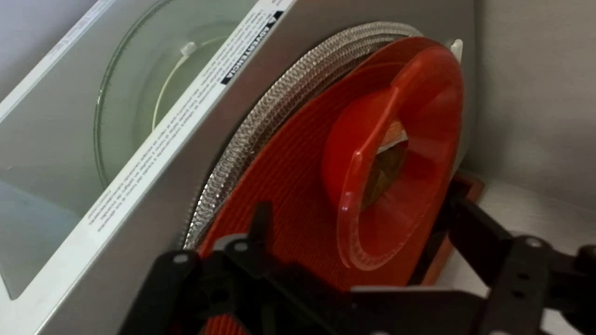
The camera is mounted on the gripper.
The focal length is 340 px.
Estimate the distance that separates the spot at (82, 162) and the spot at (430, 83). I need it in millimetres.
Roughly 351 mm.
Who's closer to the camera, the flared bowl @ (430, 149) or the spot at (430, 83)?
The spot at (430, 83).
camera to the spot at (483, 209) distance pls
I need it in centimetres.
Roughly 64 cm.
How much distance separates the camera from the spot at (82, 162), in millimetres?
Roughly 364 mm.
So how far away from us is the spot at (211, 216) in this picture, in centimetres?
Roughly 18 cm.
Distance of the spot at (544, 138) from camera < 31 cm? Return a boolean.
False
